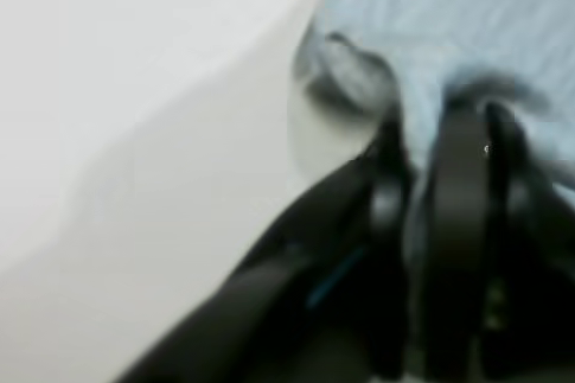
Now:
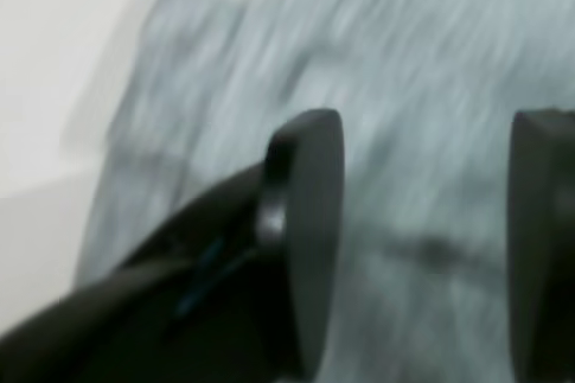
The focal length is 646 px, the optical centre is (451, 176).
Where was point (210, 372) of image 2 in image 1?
on the gripper
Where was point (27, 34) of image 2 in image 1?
out of view
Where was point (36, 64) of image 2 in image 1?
out of view
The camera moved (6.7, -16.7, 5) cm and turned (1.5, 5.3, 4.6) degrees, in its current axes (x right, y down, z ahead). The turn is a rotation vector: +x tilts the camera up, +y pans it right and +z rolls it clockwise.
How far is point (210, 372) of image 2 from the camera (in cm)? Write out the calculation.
Match in image 1: it moves with the camera, so can't triangulate
Estimated depth ≈ 8.3 cm
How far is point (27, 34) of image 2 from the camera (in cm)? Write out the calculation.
Match in image 1: out of view, so can't triangulate
Estimated depth ≈ 13.9 cm
